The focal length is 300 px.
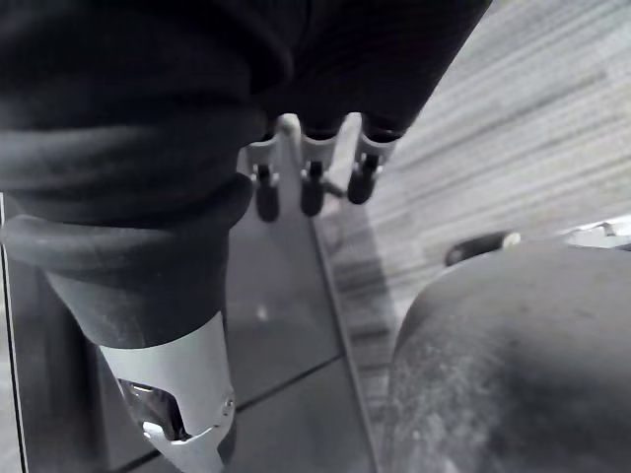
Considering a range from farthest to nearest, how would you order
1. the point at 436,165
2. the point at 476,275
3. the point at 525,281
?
the point at 436,165
the point at 476,275
the point at 525,281

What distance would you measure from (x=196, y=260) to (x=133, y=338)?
24 millimetres

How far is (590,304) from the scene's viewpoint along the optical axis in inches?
3.61

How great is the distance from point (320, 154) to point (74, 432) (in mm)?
239

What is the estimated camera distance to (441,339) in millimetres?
105

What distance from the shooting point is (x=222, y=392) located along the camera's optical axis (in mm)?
94

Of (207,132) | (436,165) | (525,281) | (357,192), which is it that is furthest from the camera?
(436,165)

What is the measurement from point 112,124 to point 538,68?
0.695 metres

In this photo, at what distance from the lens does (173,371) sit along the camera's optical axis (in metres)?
0.077

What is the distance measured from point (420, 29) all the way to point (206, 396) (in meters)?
0.110

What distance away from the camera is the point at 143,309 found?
66 mm

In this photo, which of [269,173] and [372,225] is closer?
[269,173]

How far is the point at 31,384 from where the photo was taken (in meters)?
0.188

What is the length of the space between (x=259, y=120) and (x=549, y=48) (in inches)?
26.82

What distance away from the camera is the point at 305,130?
120mm

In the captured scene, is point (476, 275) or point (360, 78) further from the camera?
point (476, 275)

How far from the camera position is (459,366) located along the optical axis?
0.091 metres

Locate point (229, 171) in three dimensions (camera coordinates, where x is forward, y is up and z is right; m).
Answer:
(0.063, 0.016, -0.016)

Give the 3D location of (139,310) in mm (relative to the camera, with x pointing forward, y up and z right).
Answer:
(65, -14, -36)

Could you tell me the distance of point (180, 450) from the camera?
0.298ft

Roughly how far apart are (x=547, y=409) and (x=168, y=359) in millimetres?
93

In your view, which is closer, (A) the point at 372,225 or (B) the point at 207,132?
(B) the point at 207,132

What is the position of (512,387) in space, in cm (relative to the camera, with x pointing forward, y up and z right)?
(7.8, -3.7, 5.5)
